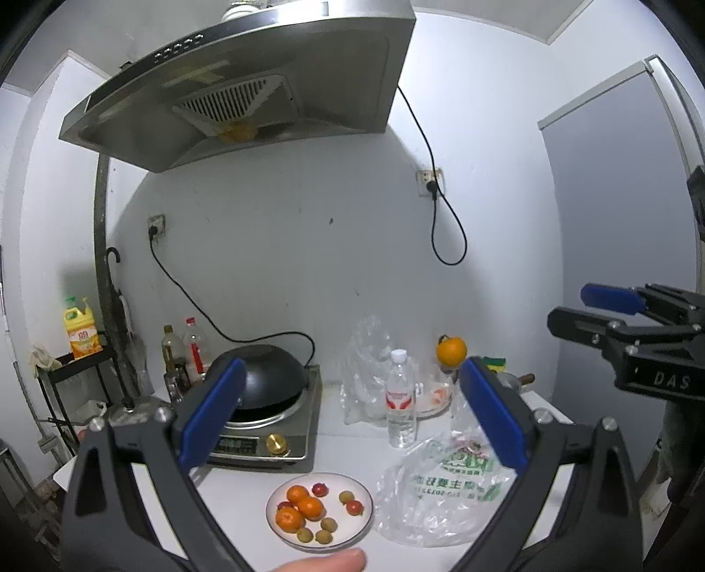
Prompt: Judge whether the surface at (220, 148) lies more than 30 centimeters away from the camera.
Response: Yes.

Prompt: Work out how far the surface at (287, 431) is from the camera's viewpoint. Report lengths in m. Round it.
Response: 0.49

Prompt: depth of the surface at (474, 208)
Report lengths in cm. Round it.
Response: 82

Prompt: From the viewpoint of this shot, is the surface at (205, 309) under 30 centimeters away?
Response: No.

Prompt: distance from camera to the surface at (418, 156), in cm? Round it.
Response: 81

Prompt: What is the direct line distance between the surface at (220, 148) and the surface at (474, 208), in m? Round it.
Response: 0.90

